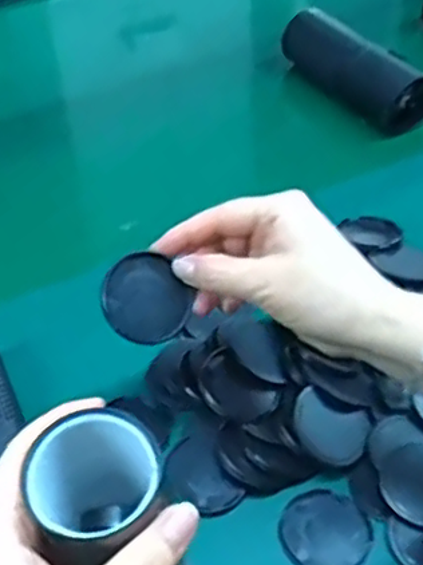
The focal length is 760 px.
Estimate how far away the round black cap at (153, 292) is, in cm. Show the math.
Opposite edges: (147, 251), (147, 345)
Physical span: about 5.2 cm
Span in the image = 345 - 251 = 94 px
Depth = focal length * physical span / span in the image = 760 * 5.2 / 94 = 42.0 cm
